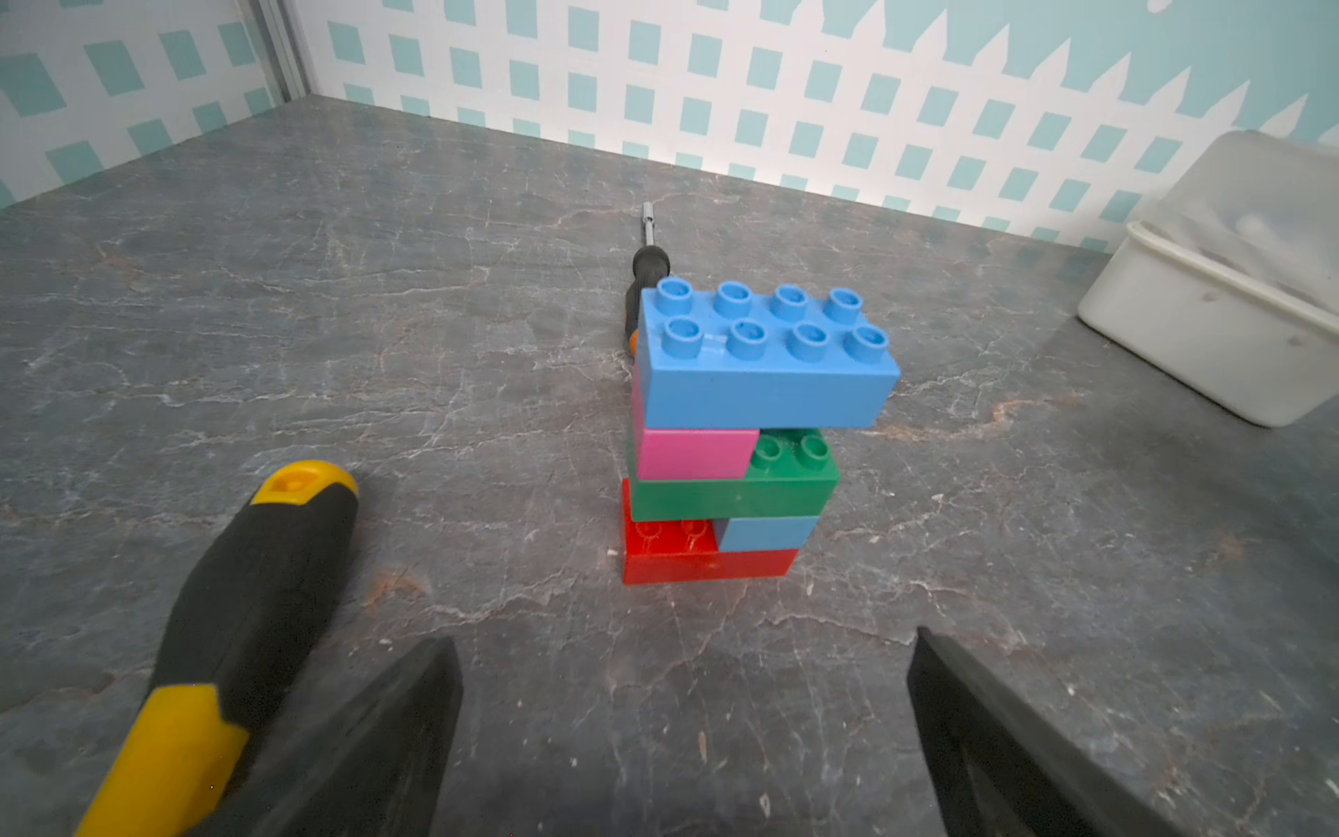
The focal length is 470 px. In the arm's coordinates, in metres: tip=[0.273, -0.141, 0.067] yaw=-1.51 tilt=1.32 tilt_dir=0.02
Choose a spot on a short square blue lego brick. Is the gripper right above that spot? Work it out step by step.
Short square blue lego brick: at (741, 533)
Going straight down, the gripper lands at: (641, 758)
Error right in the picture: about 0.027 m
Error up in the picture: about 0.052 m
Picture right, in the arm's axes = (cos(yaw), sin(yaw)) = (cos(-1.51), sin(-1.51)) = (0.061, -0.998)
Picture up, in the arm's axes = (-sin(yaw), cos(yaw)) = (0.998, 0.061)
Move = error right * picture right + error up * picture up = 0.027 * (0.061, -0.998) + 0.052 * (0.998, 0.061) = (0.054, -0.024) m
Goal = tip + move = (0.273, -0.141) + (0.054, -0.024) = (0.327, -0.165) m
Length of the move = sqrt(0.054^2 + (-0.024)^2) = 0.059 m
Lined up (within 0.02 m)? 0.059 >= 0.02, so no
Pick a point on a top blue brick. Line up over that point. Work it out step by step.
Top blue brick: at (746, 361)
Going straight down, the gripper lands at: (641, 758)
Error right in the picture: about 0.011 m
Error up in the picture: about 0.051 m
Picture right, in the arm's axes = (cos(yaw), sin(yaw)) = (cos(-1.51), sin(-1.51)) = (0.061, -0.998)
Picture up, in the arm's axes = (-sin(yaw), cos(yaw)) = (0.998, 0.061)
Move = error right * picture right + error up * picture up = 0.011 * (0.061, -0.998) + 0.051 * (0.998, 0.061) = (0.052, -0.008) m
Goal = tip + move = (0.273, -0.141) + (0.052, -0.008) = (0.325, -0.149) m
Length of the move = sqrt(0.052^2 + (-0.008)^2) = 0.053 m
Lined up before moving (within 0.02 m)? 0.053 >= 0.02, so no
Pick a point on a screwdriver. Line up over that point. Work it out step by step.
Screwdriver: at (253, 608)
Going straight down, the gripper lands at: (641, 758)
Error right in the picture: about -0.104 m
Error up in the picture: about 0.019 m
Picture right, in the arm's axes = (cos(yaw), sin(yaw)) = (cos(-1.51), sin(-1.51)) = (0.061, -0.998)
Picture up, in the arm's axes = (-sin(yaw), cos(yaw)) = (0.998, 0.061)
Move = error right * picture right + error up * picture up = -0.104 * (0.061, -0.998) + 0.019 * (0.998, 0.061) = (0.013, 0.105) m
Goal = tip + move = (0.273, -0.141) + (0.013, 0.105) = (0.286, -0.036) m
Length of the move = sqrt(0.013^2 + 0.105^2) = 0.106 m
Lined up before moving (within 0.02 m)? 0.106 >= 0.02, so no
